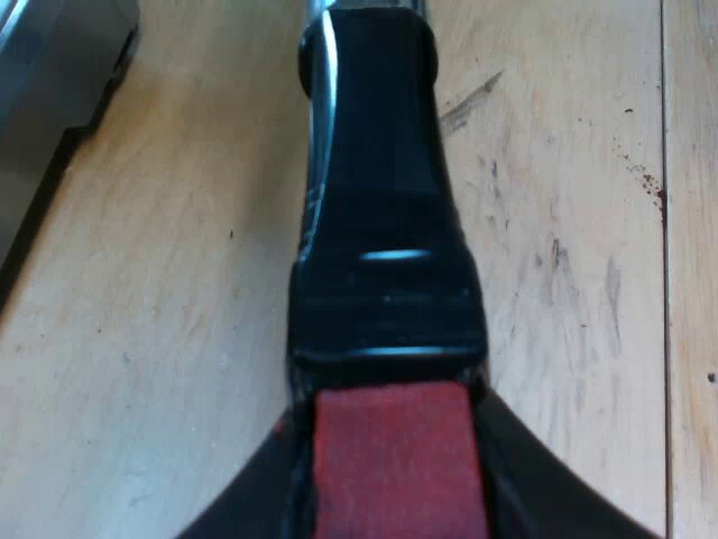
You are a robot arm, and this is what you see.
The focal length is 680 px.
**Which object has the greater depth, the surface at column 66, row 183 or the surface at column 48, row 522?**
the surface at column 66, row 183

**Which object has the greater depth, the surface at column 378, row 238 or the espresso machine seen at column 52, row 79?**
the espresso machine seen at column 52, row 79

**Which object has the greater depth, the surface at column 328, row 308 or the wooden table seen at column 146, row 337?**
the wooden table seen at column 146, row 337

